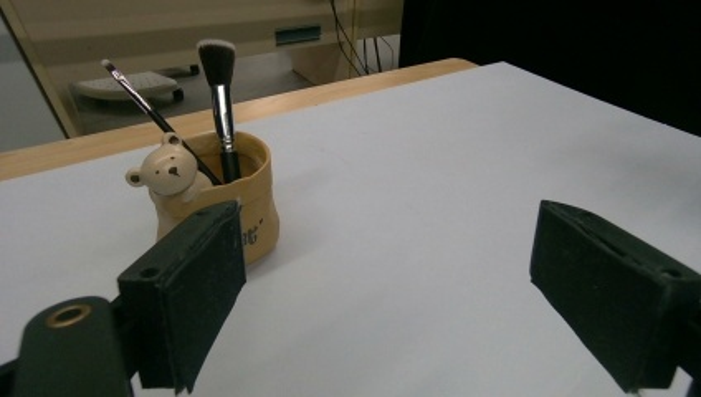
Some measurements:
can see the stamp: no
range point (430, 25) to the thick brush near (220, 103): 1416 millimeters
